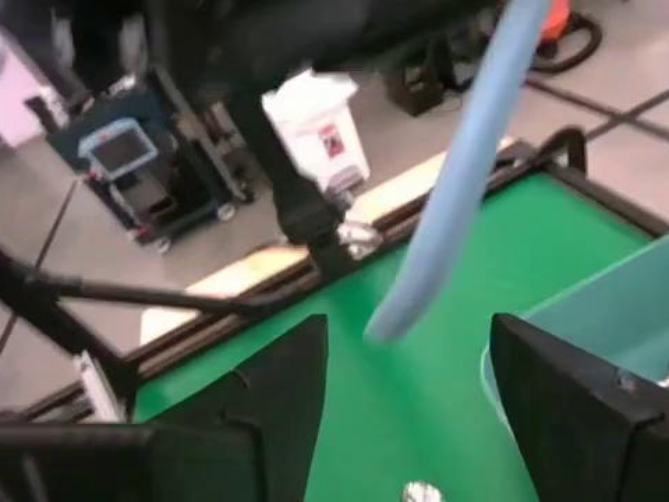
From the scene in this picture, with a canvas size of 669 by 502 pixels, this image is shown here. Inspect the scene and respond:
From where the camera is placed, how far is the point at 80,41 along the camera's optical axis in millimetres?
142

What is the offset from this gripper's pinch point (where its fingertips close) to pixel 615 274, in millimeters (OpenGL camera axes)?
(232, -1, -275)

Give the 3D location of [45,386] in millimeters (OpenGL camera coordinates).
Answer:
(-1430, -675, -2318)

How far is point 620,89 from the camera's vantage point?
2207 mm

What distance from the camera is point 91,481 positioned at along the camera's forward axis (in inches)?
1.47

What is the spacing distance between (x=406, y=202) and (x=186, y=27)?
26.70 inches

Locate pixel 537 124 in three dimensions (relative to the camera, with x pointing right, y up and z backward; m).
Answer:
(1.067, 0.664, -2.303)

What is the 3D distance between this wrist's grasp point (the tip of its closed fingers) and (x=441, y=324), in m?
0.473

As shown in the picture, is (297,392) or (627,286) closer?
(297,392)

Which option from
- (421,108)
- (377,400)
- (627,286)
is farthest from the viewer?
(421,108)

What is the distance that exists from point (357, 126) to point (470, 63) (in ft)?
2.617

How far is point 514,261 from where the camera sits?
1.922 feet

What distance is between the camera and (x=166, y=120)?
8.149 ft

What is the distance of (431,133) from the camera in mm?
2508

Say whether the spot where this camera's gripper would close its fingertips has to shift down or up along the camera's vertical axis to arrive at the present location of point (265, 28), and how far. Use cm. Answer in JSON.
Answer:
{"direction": "up", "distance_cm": 6.7}

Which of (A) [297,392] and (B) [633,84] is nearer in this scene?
(A) [297,392]

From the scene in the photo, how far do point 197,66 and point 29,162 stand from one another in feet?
19.129

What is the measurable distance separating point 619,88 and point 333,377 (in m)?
2.429

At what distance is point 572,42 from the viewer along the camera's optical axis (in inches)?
107.81

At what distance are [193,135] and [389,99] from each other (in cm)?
128.4

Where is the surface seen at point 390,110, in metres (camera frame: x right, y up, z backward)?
(0.367, 0.901, -2.894)

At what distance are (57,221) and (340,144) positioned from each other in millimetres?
2582

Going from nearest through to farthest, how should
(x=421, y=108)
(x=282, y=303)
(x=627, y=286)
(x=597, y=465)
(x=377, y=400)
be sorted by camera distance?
(x=597, y=465) < (x=627, y=286) < (x=377, y=400) < (x=282, y=303) < (x=421, y=108)

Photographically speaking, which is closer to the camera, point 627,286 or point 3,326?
point 627,286

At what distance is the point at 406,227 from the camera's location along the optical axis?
2.309 feet

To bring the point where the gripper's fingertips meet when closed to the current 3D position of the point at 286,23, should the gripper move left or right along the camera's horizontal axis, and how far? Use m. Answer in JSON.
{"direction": "left", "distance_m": 0.028}

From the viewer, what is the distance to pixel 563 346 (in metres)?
0.082
